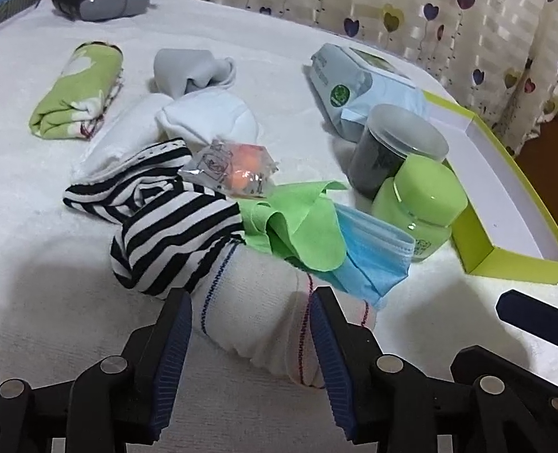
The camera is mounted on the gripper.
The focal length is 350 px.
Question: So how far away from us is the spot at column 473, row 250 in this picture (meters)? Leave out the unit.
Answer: 0.247

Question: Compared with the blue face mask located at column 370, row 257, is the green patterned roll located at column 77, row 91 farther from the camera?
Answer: yes

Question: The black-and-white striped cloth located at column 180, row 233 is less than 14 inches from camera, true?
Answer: yes

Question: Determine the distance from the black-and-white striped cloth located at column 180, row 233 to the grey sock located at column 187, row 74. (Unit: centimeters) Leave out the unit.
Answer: 14.3

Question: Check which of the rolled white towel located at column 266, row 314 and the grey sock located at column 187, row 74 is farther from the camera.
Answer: grey sock

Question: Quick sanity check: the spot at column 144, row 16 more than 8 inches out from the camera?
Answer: yes

